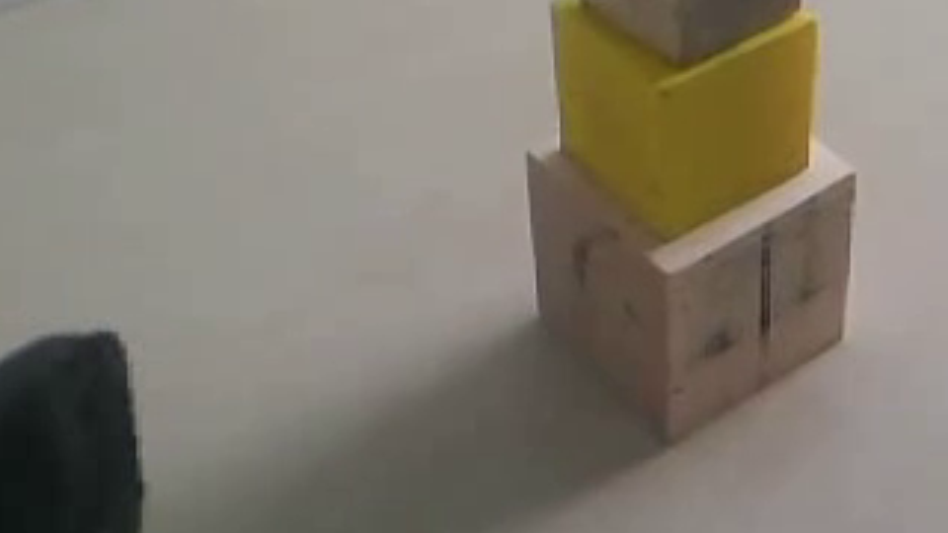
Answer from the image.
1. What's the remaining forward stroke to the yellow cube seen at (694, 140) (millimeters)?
299mm.
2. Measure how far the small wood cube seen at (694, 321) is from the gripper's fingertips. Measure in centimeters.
34.4cm.
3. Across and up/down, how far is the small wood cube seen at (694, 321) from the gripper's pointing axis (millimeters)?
Right: 2mm, down: 166mm.
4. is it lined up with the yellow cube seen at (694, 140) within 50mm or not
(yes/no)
No.
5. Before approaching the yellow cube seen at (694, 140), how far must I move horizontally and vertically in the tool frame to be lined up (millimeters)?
Right: 2mm, down: 103mm.
